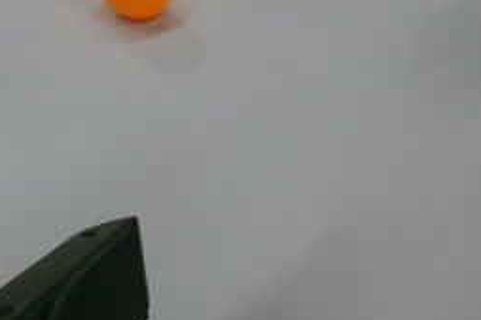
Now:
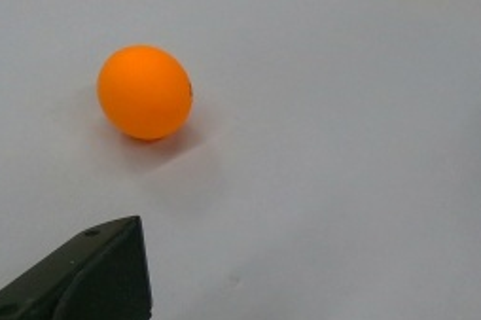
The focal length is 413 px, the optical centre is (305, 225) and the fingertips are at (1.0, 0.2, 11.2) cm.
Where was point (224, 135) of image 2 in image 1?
[202, 20]
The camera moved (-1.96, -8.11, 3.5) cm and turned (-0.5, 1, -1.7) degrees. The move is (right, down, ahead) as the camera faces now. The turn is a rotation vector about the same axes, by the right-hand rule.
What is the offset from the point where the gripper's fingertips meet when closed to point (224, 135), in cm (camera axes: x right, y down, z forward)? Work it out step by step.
Match in image 1: (202, 20)
Lens distortion: small
With the camera's turn undone = (202, 20) rotated by (0.5, -1, 1.7) degrees = (200, 11)
Parallax in y = 11 - 135 = -124 px
Pixels from centre = 11 - 225 = -214 px
Depth = (focal length * move down - pixels from centre * move ahead) / parallax = (413 * (-8.11) - (-214) * 3.5) / (-124) = (-3349.43 - (-749)) / (-124) = -2600.43 / (-124) = 21.0 cm
Right of the camera = (x - centre x) * depth / focal length = (224 - 305) * 21.0 / 413 = -4.1 cm
Down from the camera = (y - centre y) * depth / focal length = (135 - 225) * 21.0 / 413 = -4.6 cm
Offset = (right, down, depth) - fingertips = (-4.1, -4.6, 21.0) - (1.0, 0.2, 11.2) = (-5.1, -4.8, 9.8) cm
Between the fingers? no
